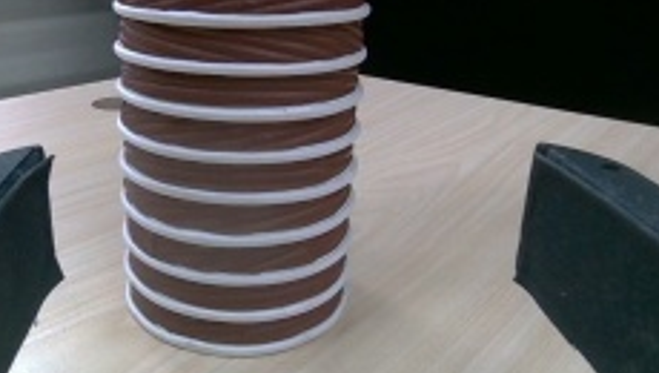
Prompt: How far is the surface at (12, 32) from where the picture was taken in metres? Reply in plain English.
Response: That's 1.40 m.

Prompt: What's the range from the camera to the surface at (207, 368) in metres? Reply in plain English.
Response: About 0.21 m.

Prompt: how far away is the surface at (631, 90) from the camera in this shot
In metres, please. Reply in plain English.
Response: Looks like 0.69 m.

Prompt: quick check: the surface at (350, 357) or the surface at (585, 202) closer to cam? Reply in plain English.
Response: The surface at (585, 202) is in front.

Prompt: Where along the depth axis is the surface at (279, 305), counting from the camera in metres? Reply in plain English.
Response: Approximately 0.21 m.

